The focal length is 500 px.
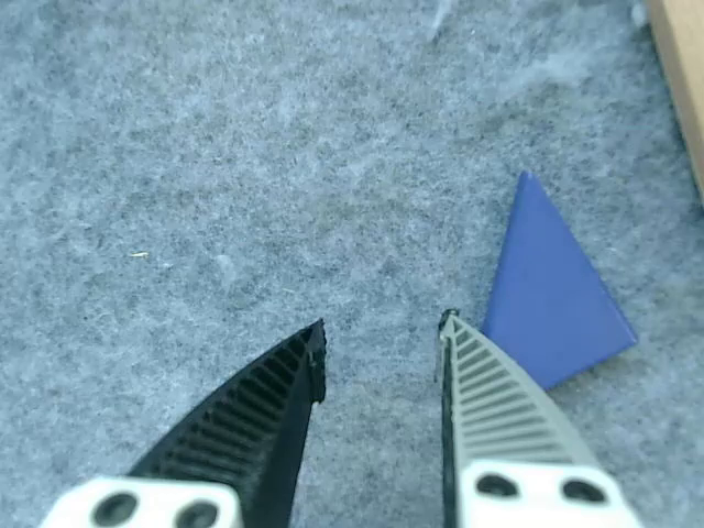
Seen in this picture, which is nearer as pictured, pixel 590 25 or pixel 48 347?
pixel 590 25

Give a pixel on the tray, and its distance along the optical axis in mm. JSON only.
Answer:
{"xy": [682, 66], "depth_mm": 103}

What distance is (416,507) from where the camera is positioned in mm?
142

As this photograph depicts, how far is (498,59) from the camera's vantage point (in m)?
0.116

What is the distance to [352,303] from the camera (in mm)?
133

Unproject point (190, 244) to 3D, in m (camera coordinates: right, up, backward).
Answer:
(-0.044, 0.005, -0.137)

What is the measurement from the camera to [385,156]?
12.4cm

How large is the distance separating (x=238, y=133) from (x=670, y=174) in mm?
105

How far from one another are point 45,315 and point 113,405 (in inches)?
1.33

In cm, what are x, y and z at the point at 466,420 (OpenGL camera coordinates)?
(2.1, -2.9, -9.2)

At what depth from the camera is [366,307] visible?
0.132m

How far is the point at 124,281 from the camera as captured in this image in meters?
0.142

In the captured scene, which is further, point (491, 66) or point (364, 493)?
point (364, 493)

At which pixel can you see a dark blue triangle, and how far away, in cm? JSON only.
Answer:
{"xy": [550, 290], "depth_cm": 11.5}

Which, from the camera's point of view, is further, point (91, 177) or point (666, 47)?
point (91, 177)

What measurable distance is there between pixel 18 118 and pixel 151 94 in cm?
4.2

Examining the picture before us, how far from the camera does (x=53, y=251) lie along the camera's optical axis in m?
0.144

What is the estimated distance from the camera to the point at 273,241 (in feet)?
0.437

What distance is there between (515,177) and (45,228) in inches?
5.12
